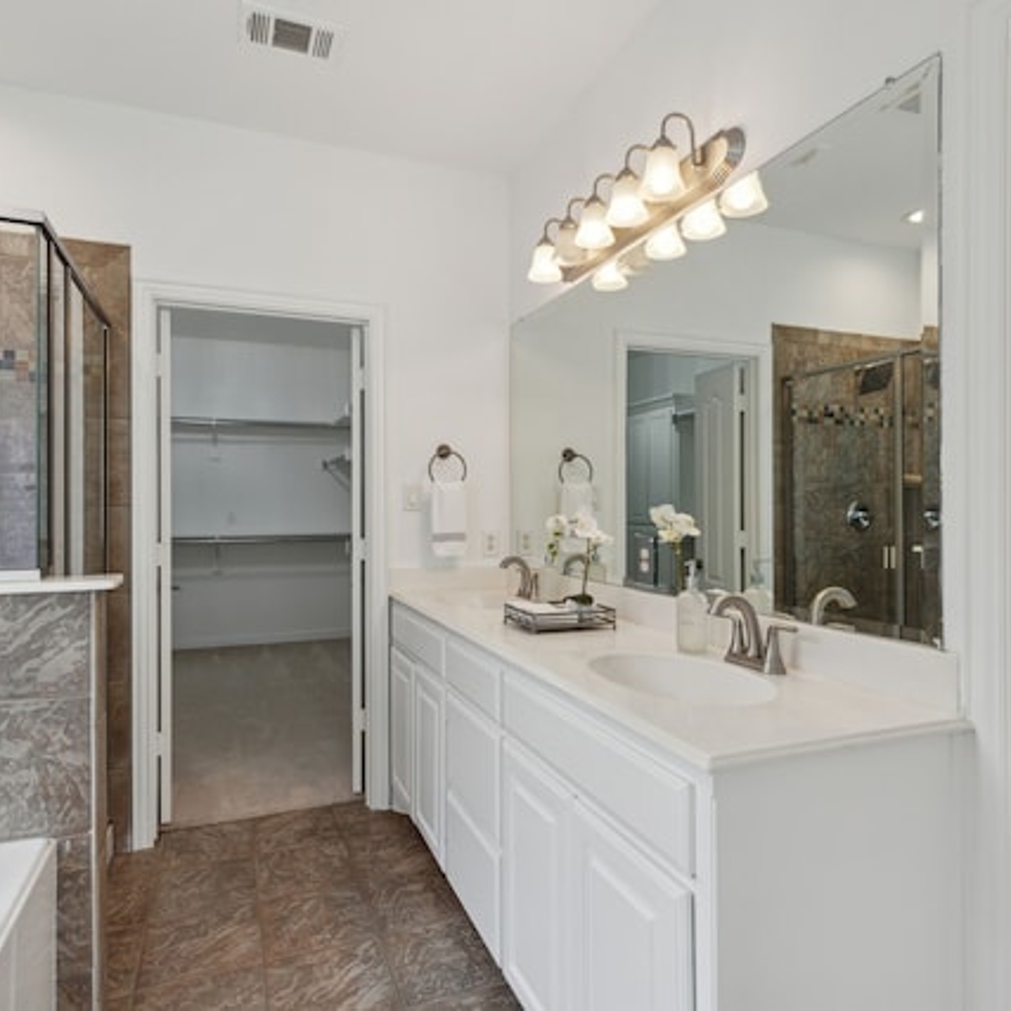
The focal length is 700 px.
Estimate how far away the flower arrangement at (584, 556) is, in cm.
227.5
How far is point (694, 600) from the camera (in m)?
1.769
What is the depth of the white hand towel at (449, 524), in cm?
278.3
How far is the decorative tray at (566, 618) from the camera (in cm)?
205.9
